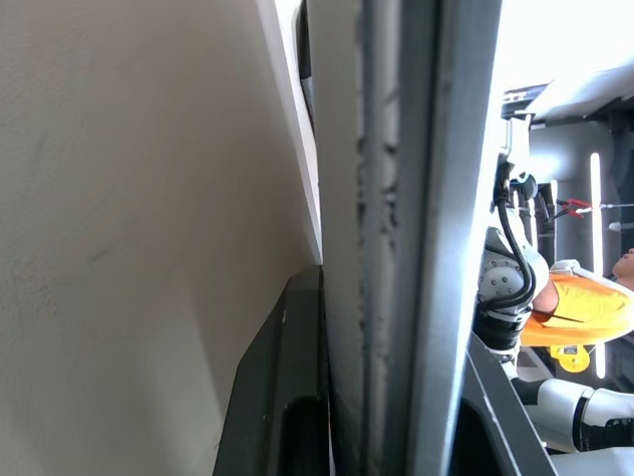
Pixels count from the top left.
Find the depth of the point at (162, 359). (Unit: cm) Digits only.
8

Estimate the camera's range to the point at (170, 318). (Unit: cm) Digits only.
9

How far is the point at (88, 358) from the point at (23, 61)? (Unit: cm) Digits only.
6

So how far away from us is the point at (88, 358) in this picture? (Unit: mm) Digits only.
76

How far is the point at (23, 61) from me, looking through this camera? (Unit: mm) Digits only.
70

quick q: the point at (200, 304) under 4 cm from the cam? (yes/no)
no

